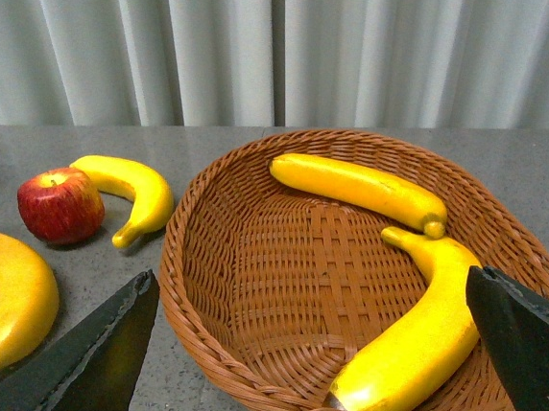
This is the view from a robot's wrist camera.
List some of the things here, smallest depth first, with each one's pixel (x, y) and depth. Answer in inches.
red apple: [61, 206], 13.6 in
yellow banana: [402, 200], 13.7 in
yellow banana: [152, 197], 15.3 in

